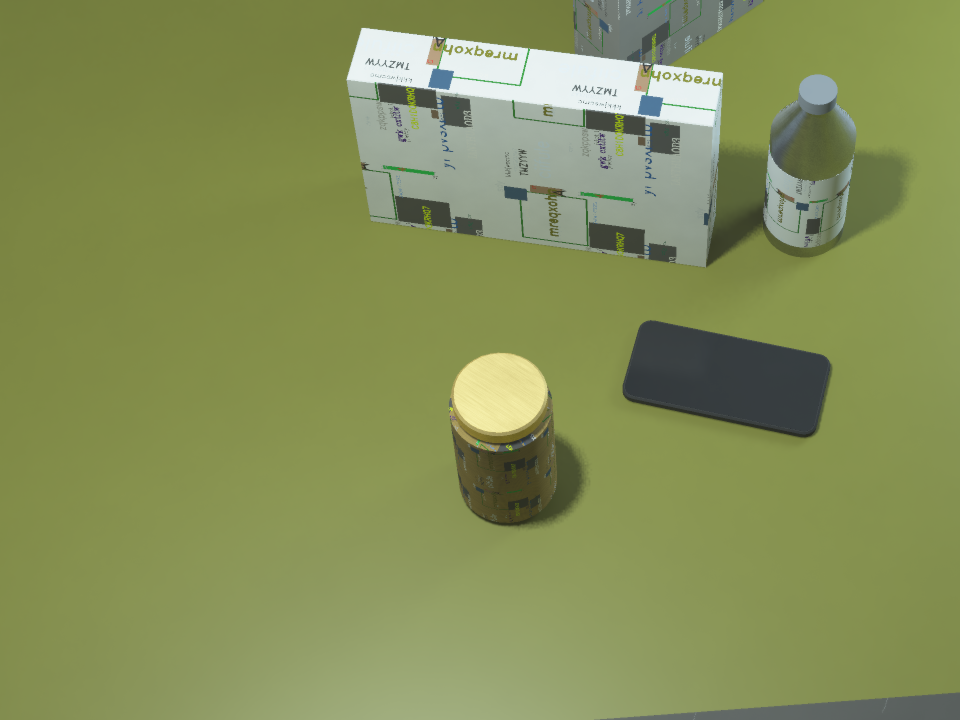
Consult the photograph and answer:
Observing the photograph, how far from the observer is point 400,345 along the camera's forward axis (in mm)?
1887

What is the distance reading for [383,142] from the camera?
184.9 centimetres

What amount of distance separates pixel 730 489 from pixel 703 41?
456mm

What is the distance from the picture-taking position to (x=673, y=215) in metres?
1.853

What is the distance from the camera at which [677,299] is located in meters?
1.895

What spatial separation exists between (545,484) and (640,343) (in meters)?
0.170

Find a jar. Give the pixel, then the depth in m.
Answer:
(503,437), 1.677 m

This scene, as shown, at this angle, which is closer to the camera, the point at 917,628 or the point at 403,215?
the point at 917,628

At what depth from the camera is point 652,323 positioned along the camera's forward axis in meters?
1.874

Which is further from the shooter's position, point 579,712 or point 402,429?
point 402,429

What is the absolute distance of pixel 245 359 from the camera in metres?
1.888

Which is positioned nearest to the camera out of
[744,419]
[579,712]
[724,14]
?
[579,712]

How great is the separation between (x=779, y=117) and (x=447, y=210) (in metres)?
0.295

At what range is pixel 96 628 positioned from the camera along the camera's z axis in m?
1.768

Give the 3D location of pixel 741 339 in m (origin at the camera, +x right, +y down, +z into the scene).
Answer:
(0.216, -0.017, 1.861)

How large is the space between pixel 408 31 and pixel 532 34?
4.47 inches

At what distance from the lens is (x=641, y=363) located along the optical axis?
1.855 metres

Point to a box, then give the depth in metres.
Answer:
[537, 145], 1.809 metres

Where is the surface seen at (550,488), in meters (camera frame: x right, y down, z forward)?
(0.056, 0.102, 1.781)
